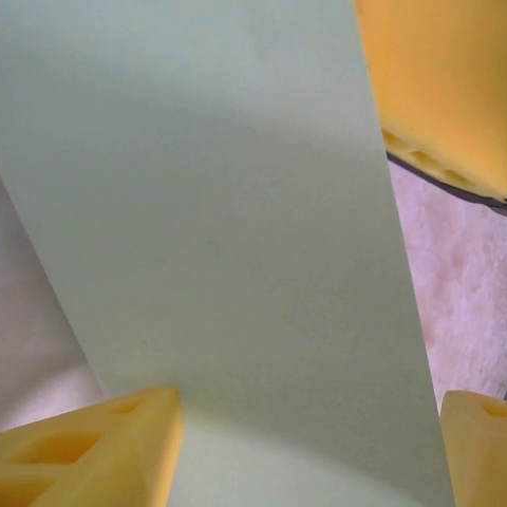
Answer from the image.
Which way, and how far, should the hand shift sideways to be centered on the paper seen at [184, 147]?
Answer: Left 2.2 cm
Tell me the up/down offset of the paper relative to the end effector's line of sight in the wrist image.
Answer: Up 5.7 cm
What's the depth to the paper?
Answer: ~7.3 cm
